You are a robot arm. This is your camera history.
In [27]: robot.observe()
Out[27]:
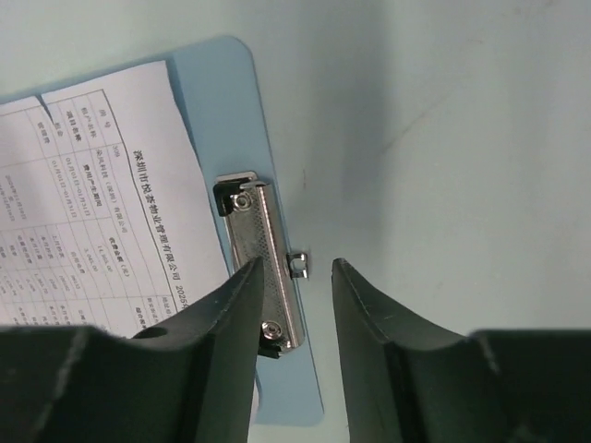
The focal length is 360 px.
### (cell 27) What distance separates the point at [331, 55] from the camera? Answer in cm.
15.7

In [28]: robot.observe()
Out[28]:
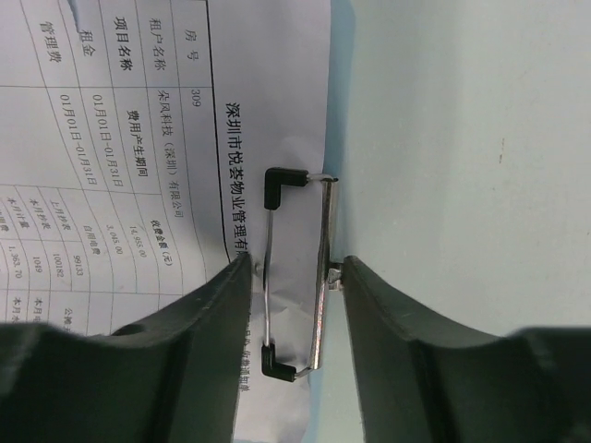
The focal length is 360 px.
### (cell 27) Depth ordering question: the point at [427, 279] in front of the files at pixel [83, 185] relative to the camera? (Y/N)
Y

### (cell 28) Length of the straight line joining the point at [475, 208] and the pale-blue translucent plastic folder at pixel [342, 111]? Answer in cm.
6.7

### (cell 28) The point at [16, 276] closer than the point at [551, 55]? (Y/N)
N

